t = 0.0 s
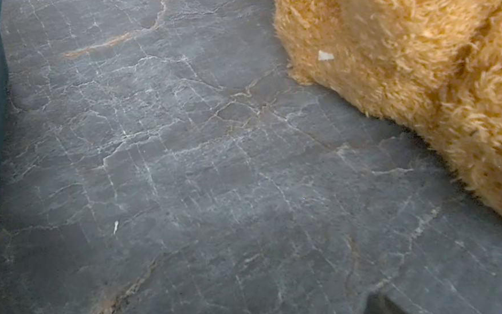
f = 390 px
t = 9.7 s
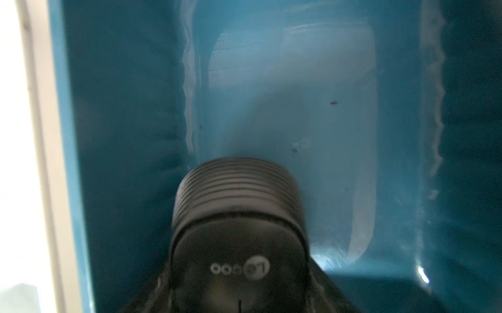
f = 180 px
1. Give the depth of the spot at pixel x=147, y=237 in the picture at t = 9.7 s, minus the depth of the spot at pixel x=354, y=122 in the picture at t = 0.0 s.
-0.180 m
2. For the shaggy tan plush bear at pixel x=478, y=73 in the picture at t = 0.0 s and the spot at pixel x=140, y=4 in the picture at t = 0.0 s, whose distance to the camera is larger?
the spot at pixel x=140, y=4 in the picture at t = 0.0 s
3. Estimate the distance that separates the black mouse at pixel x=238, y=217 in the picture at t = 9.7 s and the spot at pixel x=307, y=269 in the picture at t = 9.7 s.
approximately 0.037 m
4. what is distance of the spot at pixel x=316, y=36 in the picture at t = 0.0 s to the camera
approximately 0.232 m
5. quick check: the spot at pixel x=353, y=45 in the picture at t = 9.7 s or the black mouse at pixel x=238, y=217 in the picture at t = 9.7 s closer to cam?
the black mouse at pixel x=238, y=217 in the picture at t = 9.7 s
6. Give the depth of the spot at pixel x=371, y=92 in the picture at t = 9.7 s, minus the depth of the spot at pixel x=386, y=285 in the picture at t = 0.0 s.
-0.115 m
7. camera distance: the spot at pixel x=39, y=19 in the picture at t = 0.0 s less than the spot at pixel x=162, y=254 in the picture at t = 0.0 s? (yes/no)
no
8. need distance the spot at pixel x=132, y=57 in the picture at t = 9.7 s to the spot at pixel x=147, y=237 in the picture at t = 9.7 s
approximately 0.077 m
